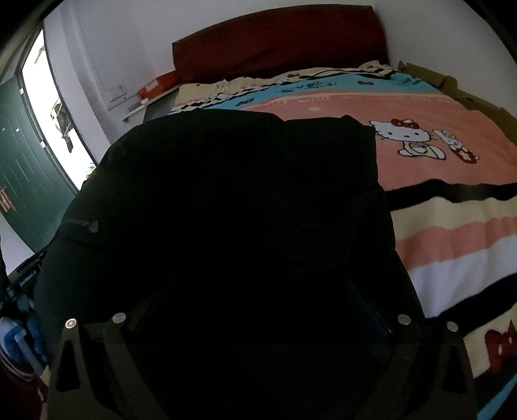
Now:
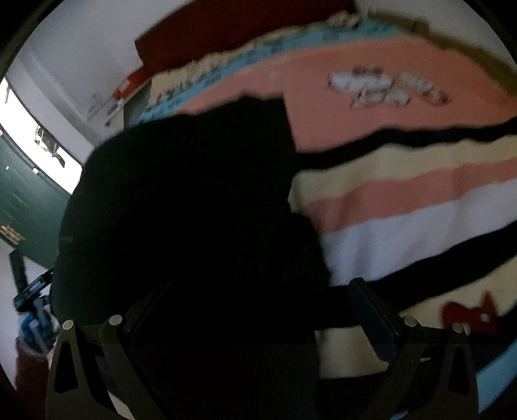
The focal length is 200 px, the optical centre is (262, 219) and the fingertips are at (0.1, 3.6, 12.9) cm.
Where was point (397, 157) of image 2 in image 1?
[446, 209]
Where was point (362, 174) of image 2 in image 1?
[420, 221]
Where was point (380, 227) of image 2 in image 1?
[438, 270]
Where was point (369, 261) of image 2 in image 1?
[431, 301]
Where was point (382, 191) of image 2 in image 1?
[437, 238]
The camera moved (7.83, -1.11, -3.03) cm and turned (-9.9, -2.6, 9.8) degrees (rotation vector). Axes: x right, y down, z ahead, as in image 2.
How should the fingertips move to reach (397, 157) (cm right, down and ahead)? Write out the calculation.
Match in image 1: (446, 209)
Lens distortion: too large to triangulate
Depth ≈ 19.0 cm
Right of the camera ≈ 16.2 cm
Down from the camera ≈ -7.4 cm
Offset = (right, down, depth) - fingertips = (16.2, -7.4, 19.0) - (0.1, 3.6, 12.9) = (16.1, -11.0, 6.1) cm
Would closing now pinch that exact spot? no
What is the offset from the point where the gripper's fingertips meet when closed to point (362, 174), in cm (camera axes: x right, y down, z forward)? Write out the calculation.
Match in image 1: (420, 221)
Lens distortion: too large to triangulate
Depth ≈ 20.0 cm
Right of the camera ≈ 11.2 cm
Down from the camera ≈ -5.0 cm
Offset = (right, down, depth) - fingertips = (11.2, -5.0, 20.0) - (0.1, 3.6, 12.9) = (11.1, -8.6, 7.1) cm
Would closing now pinch that exact spot? no
